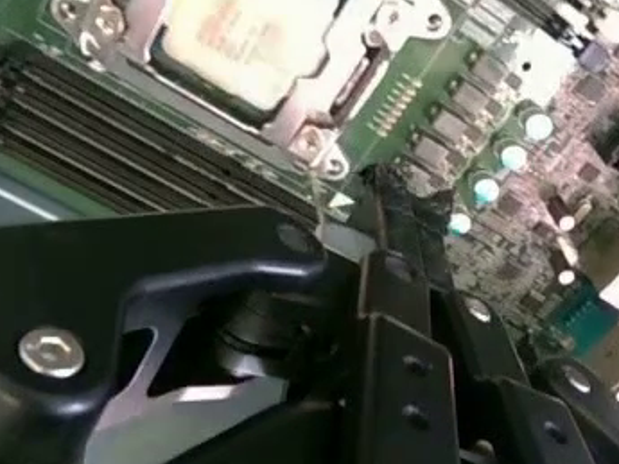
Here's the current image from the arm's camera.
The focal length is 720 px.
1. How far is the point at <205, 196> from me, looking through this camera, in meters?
I'd say 0.244 meters.
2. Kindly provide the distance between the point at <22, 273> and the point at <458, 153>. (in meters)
roughly 0.175 meters
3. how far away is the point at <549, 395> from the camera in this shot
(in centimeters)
Somewhere near 10.8 centimeters.
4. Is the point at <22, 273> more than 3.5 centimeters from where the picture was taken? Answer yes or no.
Yes.
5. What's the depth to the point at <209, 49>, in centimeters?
It's about 21.3 centimeters away.
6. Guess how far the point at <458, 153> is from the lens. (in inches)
Close to 9.2 inches.
